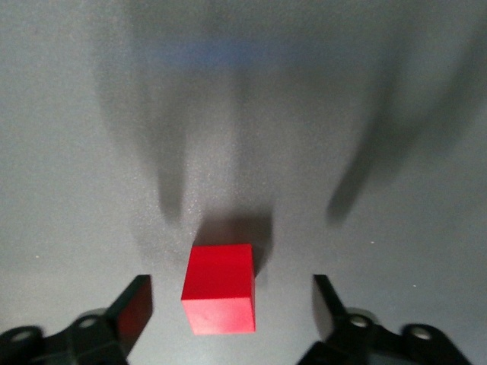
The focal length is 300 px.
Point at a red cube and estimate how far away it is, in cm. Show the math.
Pixel: (218, 290)
Edges: (215, 245), (219, 333)
Span in the image = √((219 - 215)² + (333 - 245)²) = 88 px
Real span ≈ 4.6 cm
Depth = focal length × real span / span in the image = 300 × 4.6 / 88 = 15.7 cm
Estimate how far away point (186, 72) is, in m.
0.112
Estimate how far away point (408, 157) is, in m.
0.132
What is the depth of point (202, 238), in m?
0.166
